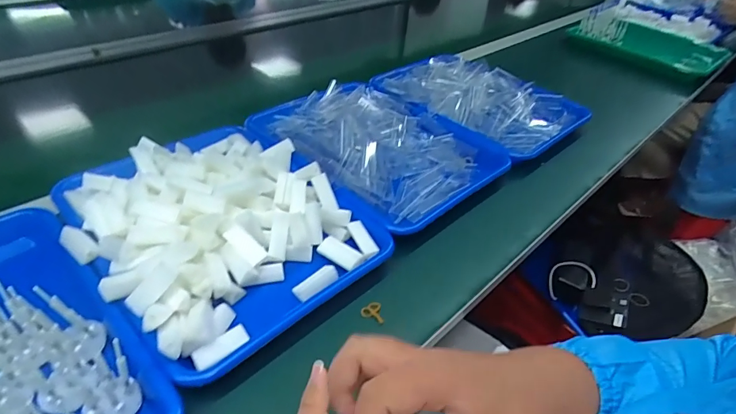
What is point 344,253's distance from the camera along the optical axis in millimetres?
455

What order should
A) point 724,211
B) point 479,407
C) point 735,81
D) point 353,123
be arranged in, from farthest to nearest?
1. point 724,211
2. point 735,81
3. point 353,123
4. point 479,407

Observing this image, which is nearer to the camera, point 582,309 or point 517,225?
point 517,225

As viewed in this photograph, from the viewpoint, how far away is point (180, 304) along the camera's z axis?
14.40 inches

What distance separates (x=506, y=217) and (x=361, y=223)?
25.3cm

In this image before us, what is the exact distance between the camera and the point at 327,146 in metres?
0.574

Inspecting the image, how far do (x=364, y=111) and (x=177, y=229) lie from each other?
1.135 ft

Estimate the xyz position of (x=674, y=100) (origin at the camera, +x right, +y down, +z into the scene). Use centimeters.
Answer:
(60.3, -21.0, 83.7)

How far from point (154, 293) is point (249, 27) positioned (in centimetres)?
97.5

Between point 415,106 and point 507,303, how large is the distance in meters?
0.389

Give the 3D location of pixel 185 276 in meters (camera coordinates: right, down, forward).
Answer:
(-0.160, 0.061, 0.374)

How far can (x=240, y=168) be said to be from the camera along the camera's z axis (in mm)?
500

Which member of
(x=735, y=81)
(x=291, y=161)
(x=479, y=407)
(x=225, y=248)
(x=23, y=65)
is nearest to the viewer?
(x=479, y=407)

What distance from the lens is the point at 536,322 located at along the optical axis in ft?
2.592

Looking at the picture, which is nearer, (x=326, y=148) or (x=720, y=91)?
(x=326, y=148)

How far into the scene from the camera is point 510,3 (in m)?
2.107

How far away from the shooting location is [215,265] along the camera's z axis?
1.337 feet

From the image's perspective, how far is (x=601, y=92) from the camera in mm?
961

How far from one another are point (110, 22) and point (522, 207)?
1.185m

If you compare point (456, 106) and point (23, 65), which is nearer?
point (456, 106)

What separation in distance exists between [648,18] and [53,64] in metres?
1.435

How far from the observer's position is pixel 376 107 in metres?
0.663

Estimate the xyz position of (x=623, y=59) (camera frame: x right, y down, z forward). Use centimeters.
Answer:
(60.5, -34.9, 100.8)
